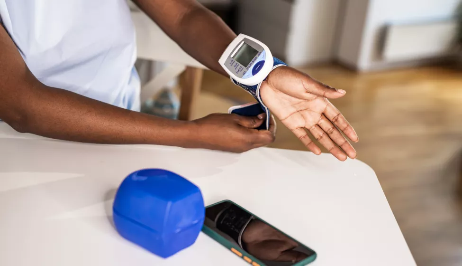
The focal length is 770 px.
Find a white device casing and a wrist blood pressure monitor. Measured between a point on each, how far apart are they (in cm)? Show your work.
White device casing: at (258, 75), depth ~ 112.3 cm
Wrist blood pressure monitor: at (249, 66), depth ~ 112.7 cm
Offset across the image ~ 1.8 cm
Depth offset = 112.7 - 112.3 = 0.4 cm
Straight-line distance = sqrt(offset across the image**2 + depth offset**2) = sqrt(1.8**2 + 0.4**2) = 1.8 cm
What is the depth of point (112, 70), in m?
1.292
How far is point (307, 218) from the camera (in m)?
0.989
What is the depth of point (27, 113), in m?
1.068
